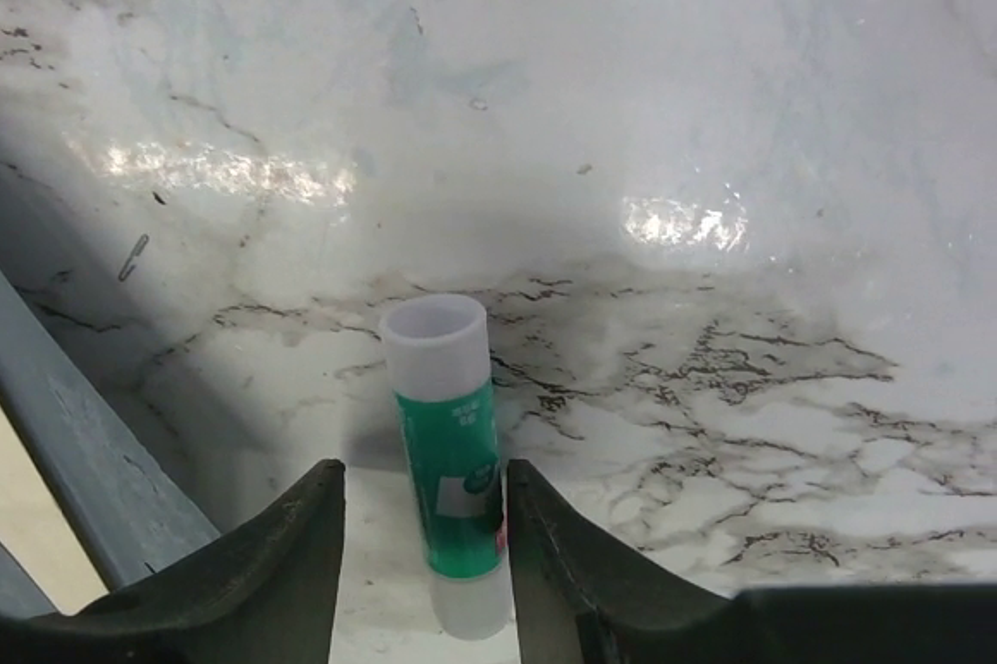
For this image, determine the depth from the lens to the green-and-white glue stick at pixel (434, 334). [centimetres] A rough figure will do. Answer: 12 cm
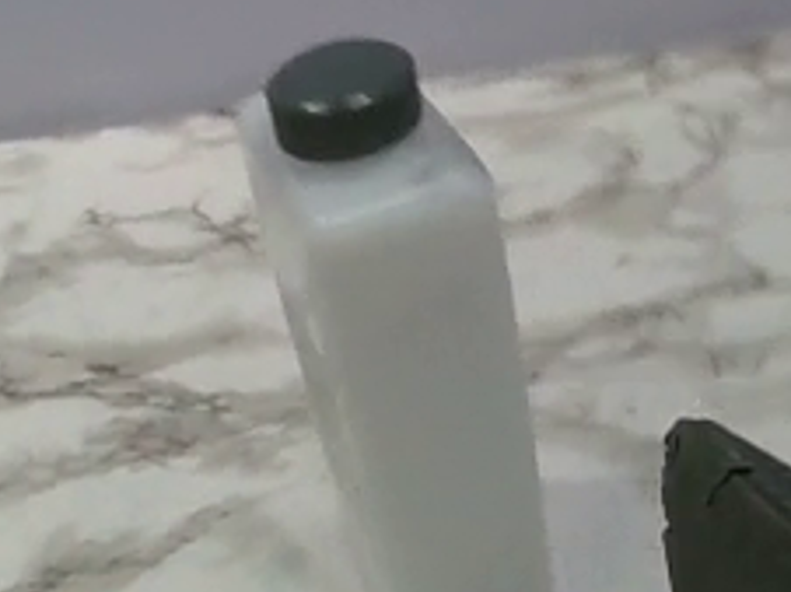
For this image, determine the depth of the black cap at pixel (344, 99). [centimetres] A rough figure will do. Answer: 31 cm
